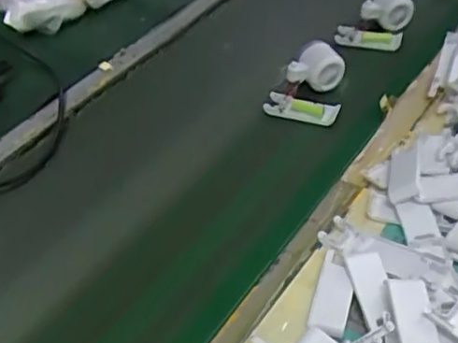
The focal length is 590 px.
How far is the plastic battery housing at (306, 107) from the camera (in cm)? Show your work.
Edge pixels: (264, 103), (337, 117)
Actual size ≈ 10.7 cm
Size in pixels = sqrt((337 - 264)^2 + (117 - 103)^2) = 74 px
Distance from the camera = focal length * actual size / size in pixels = 590 * 10.7 / 74 = 85.3 cm
